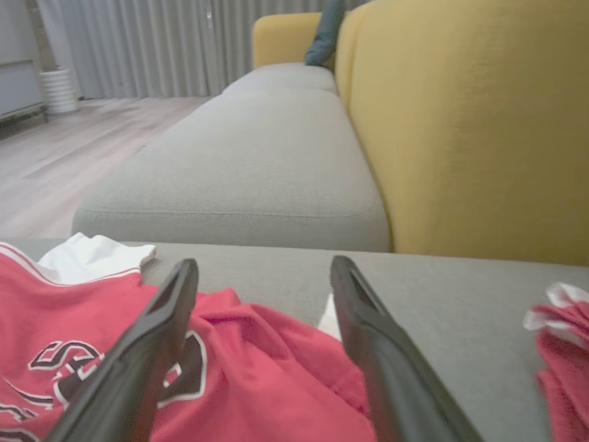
<question>What's the range from the camera to the surface at (475,94)?
A) 39.0 cm
B) 27.3 cm</question>
<answer>A</answer>
<question>What's the range from the camera to the surface at (328,120)?
A) 96.5 cm
B) 165.6 cm</question>
<answer>A</answer>
<question>What's the range from the camera to the surface at (7,312)?
A) 13.8 cm
B) 23.4 cm
C) 39.7 cm
D) 8.2 cm</question>
<answer>B</answer>
<question>What's the range from the camera to the surface at (504,300)?
A) 64.8 cm
B) 13.7 cm
C) 29.8 cm
D) 140.9 cm</question>
<answer>C</answer>
<question>What's the range from the camera to the surface at (171,314)?
A) 77.6 cm
B) 8.1 cm
C) 36.6 cm
D) 17.3 cm</question>
<answer>B</answer>
